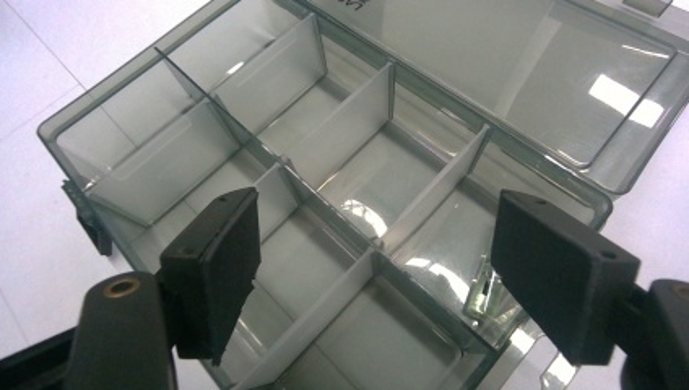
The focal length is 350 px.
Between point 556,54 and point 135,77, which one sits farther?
point 556,54

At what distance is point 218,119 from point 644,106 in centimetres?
20.6

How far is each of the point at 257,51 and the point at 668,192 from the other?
222 mm

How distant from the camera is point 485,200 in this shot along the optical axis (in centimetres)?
16.2

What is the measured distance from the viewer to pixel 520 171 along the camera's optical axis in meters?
0.17

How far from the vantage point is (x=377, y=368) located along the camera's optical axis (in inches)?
5.51

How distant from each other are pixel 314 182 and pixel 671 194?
16.0 centimetres

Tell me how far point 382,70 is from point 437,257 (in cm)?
8.3

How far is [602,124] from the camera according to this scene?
171 millimetres

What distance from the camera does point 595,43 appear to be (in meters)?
0.19

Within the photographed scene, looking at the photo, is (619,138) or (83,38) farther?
(83,38)

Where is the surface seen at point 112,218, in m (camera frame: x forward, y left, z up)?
(0.143, 0.094, -0.010)

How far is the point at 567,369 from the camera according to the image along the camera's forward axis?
134mm

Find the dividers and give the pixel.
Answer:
(377, 268)

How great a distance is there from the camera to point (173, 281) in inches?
2.53

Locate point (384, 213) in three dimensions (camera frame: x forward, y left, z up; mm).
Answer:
(165, -19, -9)

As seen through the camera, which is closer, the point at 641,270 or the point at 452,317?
the point at 452,317

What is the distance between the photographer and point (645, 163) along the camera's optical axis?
0.16 meters
